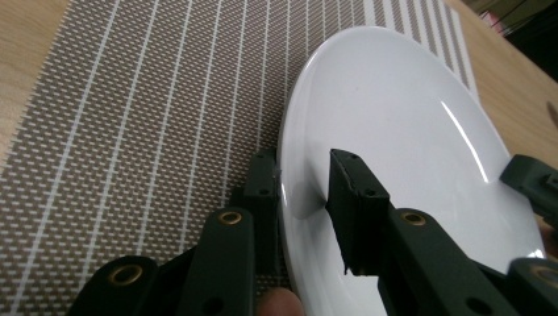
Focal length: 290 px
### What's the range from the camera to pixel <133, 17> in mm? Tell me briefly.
The depth of pixel <133, 17> is 110 mm.

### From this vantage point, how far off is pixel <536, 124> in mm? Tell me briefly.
Pixel <536, 124> lies at roughly 338 mm from the camera.

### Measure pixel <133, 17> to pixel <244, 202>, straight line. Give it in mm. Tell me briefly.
The direct distance between pixel <133, 17> and pixel <244, 202> works out to 89 mm.

